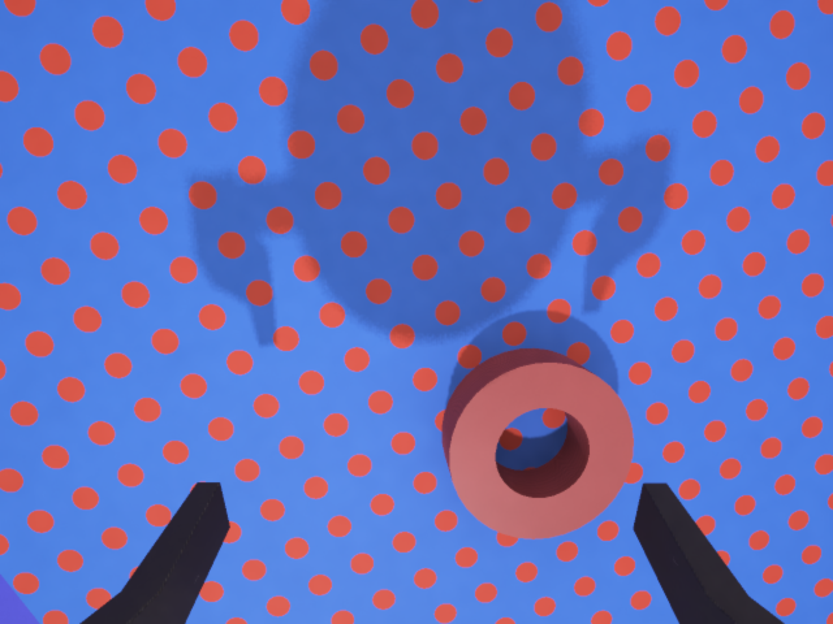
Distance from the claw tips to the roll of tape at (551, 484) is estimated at 6.8 centimetres.
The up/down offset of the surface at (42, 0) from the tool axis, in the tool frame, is 11.9 centimetres up.
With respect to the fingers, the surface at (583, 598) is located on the right.
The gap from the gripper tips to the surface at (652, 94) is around 14.9 centimetres.
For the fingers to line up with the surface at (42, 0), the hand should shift 11.5 centimetres to the left.
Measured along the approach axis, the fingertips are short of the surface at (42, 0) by 7.5 centimetres.
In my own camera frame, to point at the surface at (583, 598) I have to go down.
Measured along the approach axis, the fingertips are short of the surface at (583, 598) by 4.3 centimetres.
